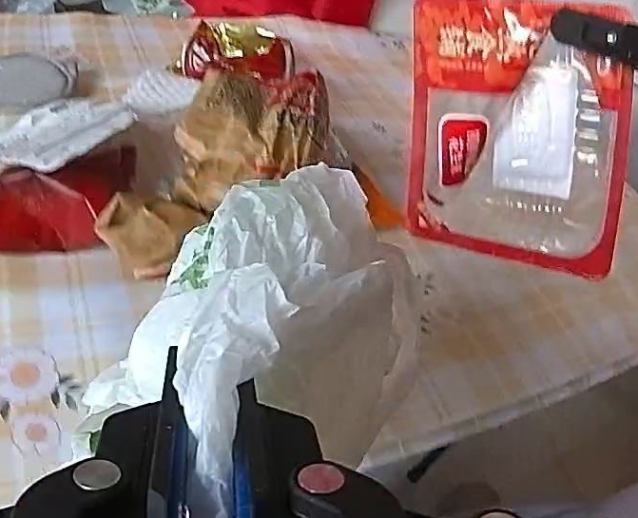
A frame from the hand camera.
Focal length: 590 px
Please give distance of pixel column 351, row 247 from pixel column 416, row 488. (Unit: cm)
Answer:
82.4 cm
I want to know how far pixel column 351, row 247 is from the camera. (Unit: cm)
Answer:
14.1 cm
Give the depth of pixel column 289, row 244 relative to the camera. (Unit: cm)
Answer:
13.7 cm
How far does pixel column 78, row 232 sit from pixel column 9, row 366? (Unit: cm)
Answer:
10.2 cm
Of the two, pixel column 416, row 488 and pixel column 307, row 112, which one is farther back?
Answer:
pixel column 416, row 488
Using depth, how far is pixel column 307, row 112 from pixel column 106, row 25? (Unit: cm)
Answer:
41.4 cm
